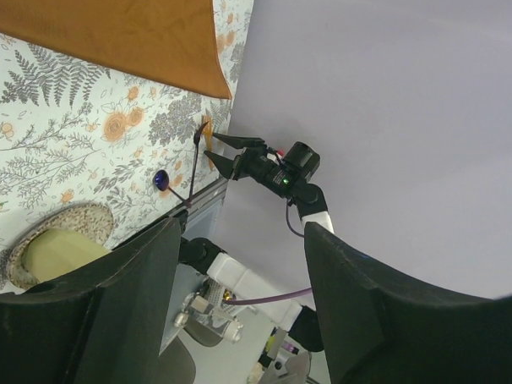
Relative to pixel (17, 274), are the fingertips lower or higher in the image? higher
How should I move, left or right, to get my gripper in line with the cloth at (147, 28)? left
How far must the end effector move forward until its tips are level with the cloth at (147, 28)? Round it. 37 centimeters
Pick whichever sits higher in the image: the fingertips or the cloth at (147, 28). the cloth at (147, 28)
